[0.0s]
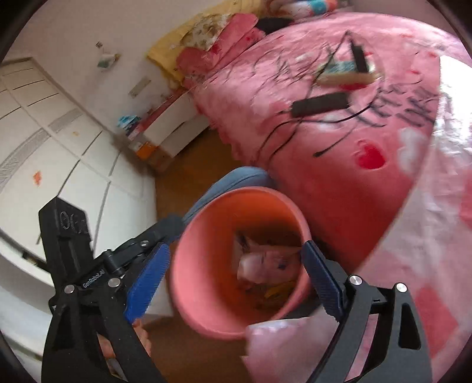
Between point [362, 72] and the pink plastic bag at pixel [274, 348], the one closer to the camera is the pink plastic bag at pixel [274, 348].
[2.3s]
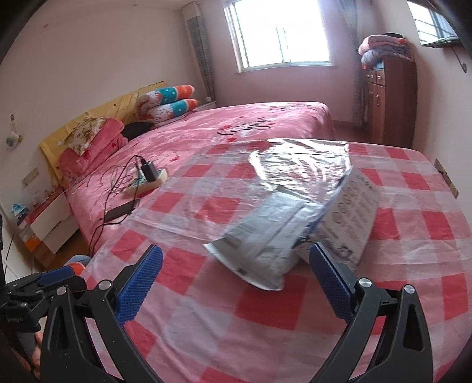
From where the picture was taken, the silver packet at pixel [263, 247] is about 0.166 m away.
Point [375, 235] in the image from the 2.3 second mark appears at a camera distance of 0.163 m.
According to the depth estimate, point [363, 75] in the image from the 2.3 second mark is 1.395 m from the camera.
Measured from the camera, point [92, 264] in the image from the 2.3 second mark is 0.213 m away.
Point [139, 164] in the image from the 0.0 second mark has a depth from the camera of 1.679 m.
